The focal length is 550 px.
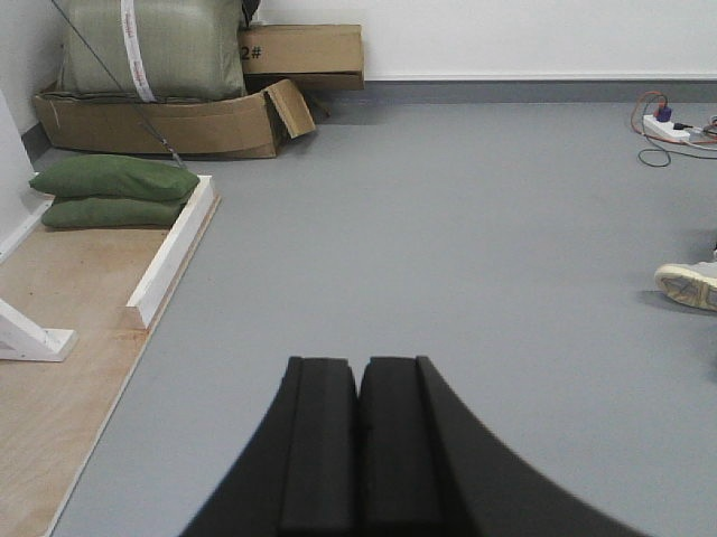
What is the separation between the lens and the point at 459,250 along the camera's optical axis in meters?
1.67

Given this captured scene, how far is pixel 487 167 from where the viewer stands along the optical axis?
6.856 feet

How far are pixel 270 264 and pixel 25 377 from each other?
0.67 meters

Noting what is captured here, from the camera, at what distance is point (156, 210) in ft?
5.67

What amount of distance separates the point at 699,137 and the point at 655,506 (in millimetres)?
1713

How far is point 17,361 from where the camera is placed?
1.33m

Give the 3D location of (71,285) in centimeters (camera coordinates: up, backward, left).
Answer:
(-9.8, -155.7, 79.5)

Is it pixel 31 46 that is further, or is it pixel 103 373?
pixel 31 46

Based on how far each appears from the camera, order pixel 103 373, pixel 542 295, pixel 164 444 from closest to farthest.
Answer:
1. pixel 164 444
2. pixel 103 373
3. pixel 542 295

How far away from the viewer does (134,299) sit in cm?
137.8

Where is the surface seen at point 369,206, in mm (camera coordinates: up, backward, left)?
(151, -1885, -40)

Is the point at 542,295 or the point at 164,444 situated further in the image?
the point at 542,295

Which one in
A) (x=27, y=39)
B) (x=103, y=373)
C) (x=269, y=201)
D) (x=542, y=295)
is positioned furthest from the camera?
(x=27, y=39)

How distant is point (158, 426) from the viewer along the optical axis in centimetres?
119.0

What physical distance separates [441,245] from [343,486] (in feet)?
5.31

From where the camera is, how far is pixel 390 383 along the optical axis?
0.424ft

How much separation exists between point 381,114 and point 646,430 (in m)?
1.76

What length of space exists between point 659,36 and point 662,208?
99.2 cm

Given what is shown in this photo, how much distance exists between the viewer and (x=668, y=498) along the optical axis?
1.03m

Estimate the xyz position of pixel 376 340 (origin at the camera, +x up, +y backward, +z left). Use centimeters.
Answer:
(-22.4, -137.5, -4.9)

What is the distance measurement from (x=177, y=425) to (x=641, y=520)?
2.995 feet

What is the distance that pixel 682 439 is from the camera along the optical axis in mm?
1135

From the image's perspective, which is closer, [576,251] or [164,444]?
[164,444]
